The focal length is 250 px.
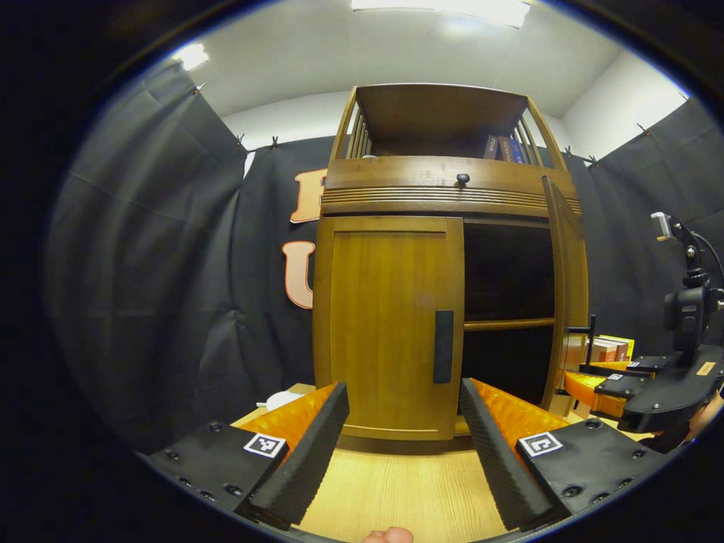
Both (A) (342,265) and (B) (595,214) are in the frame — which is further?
(B) (595,214)

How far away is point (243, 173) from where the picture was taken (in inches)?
45.70

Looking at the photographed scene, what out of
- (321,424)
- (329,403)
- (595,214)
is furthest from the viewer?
(595,214)

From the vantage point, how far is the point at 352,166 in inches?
19.32

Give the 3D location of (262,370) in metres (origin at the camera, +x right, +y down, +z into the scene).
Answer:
(-0.493, 0.523, 0.997)

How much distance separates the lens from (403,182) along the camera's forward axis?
453mm

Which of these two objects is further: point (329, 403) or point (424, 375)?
point (424, 375)

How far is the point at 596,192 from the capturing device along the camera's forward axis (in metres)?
0.73

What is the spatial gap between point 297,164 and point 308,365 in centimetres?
115.3

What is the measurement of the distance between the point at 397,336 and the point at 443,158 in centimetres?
42.7

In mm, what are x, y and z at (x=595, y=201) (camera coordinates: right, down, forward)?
(1149, -424, 735)

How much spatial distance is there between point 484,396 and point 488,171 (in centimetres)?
48.7

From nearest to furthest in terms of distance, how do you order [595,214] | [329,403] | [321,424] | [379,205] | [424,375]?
[321,424], [329,403], [424,375], [379,205], [595,214]

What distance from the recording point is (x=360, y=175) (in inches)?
18.86

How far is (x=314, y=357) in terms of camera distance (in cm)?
42.9

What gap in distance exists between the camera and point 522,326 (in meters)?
0.37

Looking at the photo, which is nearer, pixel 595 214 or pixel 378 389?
pixel 378 389

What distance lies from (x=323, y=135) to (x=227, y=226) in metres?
0.79

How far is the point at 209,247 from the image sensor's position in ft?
2.97

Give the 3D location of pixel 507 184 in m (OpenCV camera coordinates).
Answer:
(0.291, -0.209, 0.399)

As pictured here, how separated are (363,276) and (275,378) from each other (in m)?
0.95

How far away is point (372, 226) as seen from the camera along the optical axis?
444mm

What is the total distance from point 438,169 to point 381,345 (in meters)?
0.41
